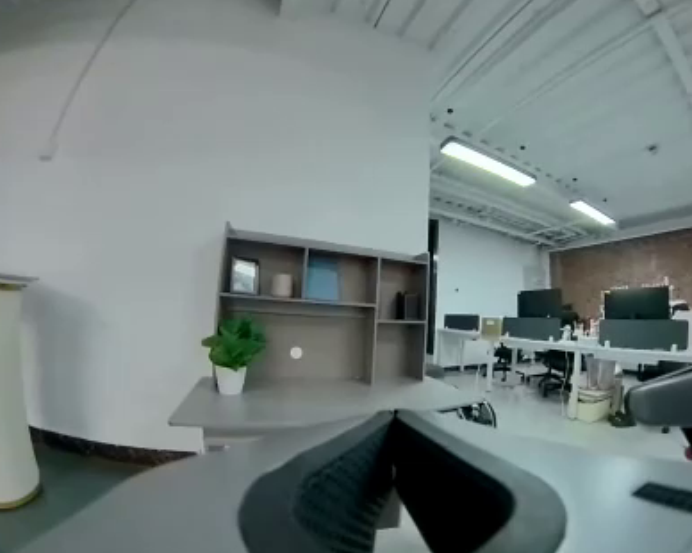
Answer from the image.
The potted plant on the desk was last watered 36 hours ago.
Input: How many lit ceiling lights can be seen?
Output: Two lights
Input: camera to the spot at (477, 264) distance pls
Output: 177.7 in
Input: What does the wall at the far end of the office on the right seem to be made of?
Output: It seems to be made of brick.
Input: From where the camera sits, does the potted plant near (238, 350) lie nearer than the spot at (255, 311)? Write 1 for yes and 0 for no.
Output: 1
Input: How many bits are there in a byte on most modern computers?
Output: Eight bits
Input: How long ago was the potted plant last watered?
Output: 36 hours ago
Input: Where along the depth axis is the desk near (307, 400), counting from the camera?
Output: 34.2 in
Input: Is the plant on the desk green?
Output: Yes, it's green.
